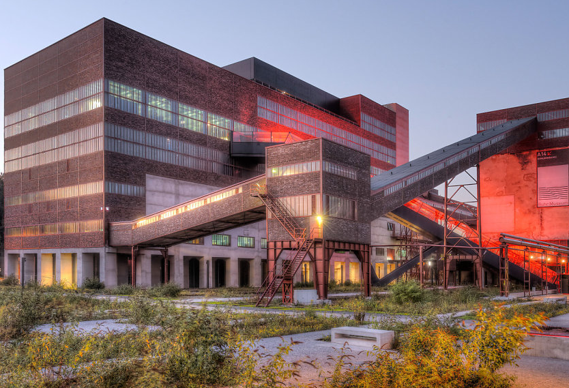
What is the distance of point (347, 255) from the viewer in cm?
7486

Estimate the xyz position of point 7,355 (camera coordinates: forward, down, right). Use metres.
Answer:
(10.81, 3.46, -5.93)

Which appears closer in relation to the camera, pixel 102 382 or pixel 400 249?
pixel 102 382

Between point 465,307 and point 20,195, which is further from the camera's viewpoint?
point 20,195

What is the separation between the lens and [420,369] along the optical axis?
355 inches

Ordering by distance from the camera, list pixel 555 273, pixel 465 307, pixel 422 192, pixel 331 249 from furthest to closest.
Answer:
pixel 555 273, pixel 422 192, pixel 331 249, pixel 465 307

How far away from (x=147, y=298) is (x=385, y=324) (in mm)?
10645

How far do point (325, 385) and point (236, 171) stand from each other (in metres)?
59.0

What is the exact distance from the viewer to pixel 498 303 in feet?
98.4

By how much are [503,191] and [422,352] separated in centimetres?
6535

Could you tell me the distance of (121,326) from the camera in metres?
18.2

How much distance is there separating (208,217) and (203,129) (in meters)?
22.1

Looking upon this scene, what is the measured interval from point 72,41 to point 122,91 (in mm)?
9304

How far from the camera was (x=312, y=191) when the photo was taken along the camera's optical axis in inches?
1402

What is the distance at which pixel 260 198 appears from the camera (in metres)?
37.6

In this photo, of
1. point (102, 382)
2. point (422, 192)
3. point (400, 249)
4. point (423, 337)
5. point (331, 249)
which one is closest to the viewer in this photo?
point (102, 382)

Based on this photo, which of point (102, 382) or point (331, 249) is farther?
point (331, 249)

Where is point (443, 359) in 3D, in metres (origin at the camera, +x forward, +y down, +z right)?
(9.12, 3.06, 2.94)

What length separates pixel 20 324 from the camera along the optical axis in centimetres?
1567

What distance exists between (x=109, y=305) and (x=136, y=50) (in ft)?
126

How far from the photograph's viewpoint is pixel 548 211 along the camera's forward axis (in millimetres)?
65802

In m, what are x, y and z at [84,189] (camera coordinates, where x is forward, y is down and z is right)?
(55.10, -0.49, -21.59)

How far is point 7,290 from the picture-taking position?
102 ft
